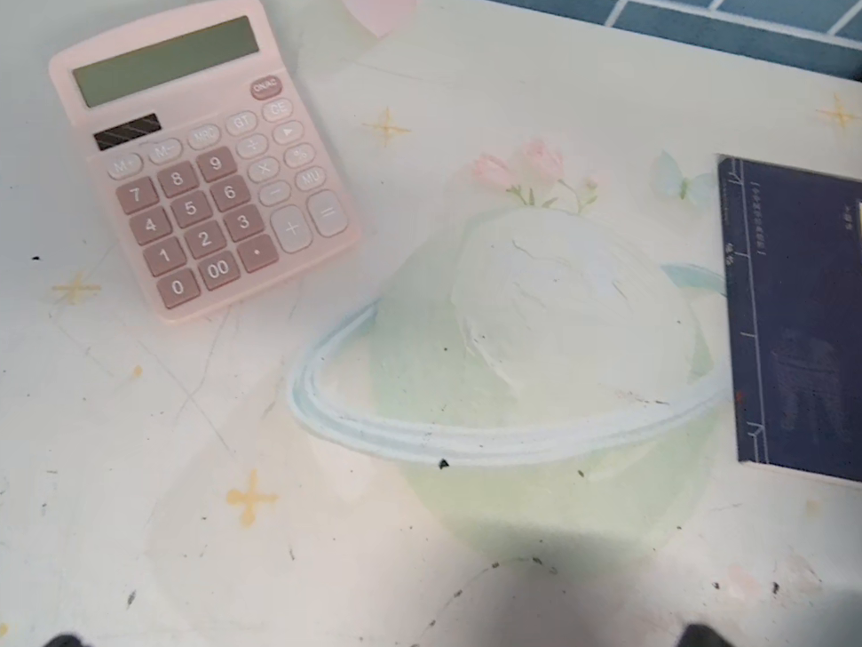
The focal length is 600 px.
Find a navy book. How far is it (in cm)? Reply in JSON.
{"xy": [839, 348], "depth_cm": 34.8}
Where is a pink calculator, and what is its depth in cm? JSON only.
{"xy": [217, 179], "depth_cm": 31.1}
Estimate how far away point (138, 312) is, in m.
0.30
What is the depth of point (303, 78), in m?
0.37
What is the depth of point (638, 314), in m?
0.34
